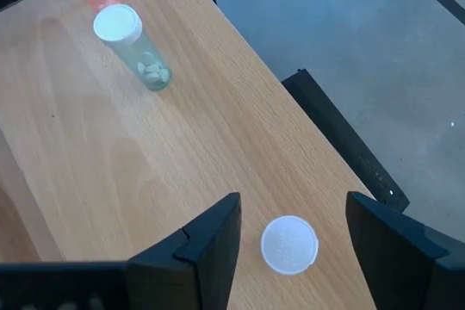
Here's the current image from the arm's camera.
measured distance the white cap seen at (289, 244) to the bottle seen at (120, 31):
6.0 in
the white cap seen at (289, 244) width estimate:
1.0 in
